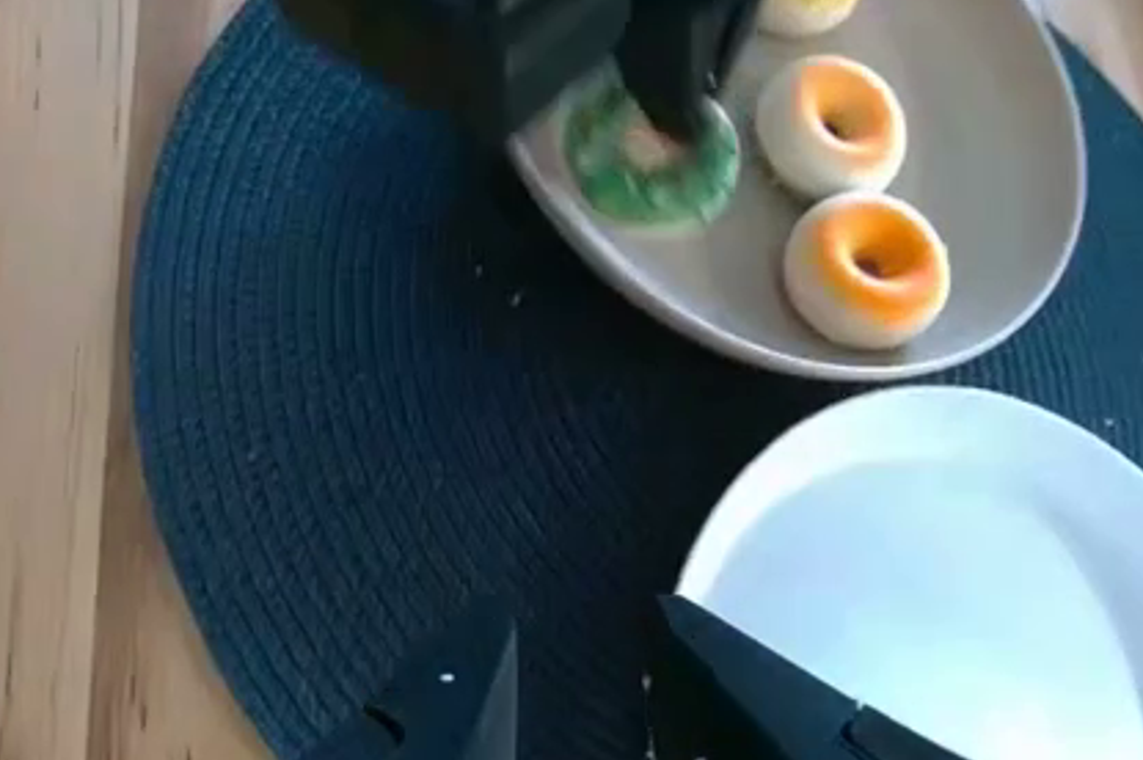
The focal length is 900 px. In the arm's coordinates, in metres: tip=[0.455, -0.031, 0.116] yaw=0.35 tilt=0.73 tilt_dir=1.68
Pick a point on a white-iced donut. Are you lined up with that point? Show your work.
White-iced donut: at (833, 133)
Where the gripper would land if lowered vertically: (450, 711)
Error right in the picture ≈ 0.112 m
Error up in the picture ≈ 0.174 m
Picture right, in the arm's axes = (cos(yaw), sin(yaw)) = (cos(0.35), sin(0.35)) = (0.939, 0.343)
Picture up, in the arm's axes = (-sin(yaw), cos(yaw)) = (-0.343, 0.939)
Move = error right · picture right + error up · picture up = 0.112 · (0.939, 0.343) + 0.174 · (-0.343, 0.939) = (0.045, 0.202) m
Target = tip + move = (0.455, -0.031) + (0.045, 0.202) = (0.500, 0.171) m
Distance to move = √(0.045² + 0.202²) = 0.207 m
Lined up (within 0.02 m)? 0.207 ≥ 0.02, so no
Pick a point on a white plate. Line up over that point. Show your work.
White plate: at (948, 34)
Where the gripper would land if lowered vertically: (450, 711)
Error right in the picture ≈ 0.157 m
Error up in the picture ≈ 0.221 m
Picture right, in the arm's axes = (cos(yaw), sin(yaw)) = (cos(0.35), sin(0.35)) = (0.939, 0.343)
Picture up, in the arm's axes = (-sin(yaw), cos(yaw)) = (-0.343, 0.939)
Move = error right · picture right + error up · picture up = 0.157 · (0.939, 0.343) + 0.221 · (-0.343, 0.939) = (0.072, 0.261) m
Target = tip + move = (0.455, -0.031) + (0.072, 0.261) = (0.527, 0.230) m
Distance to move = √(0.072² + 0.261²) = 0.271 m
Lined up before moving (within 0.02 m)? 0.271 ≥ 0.02, so no
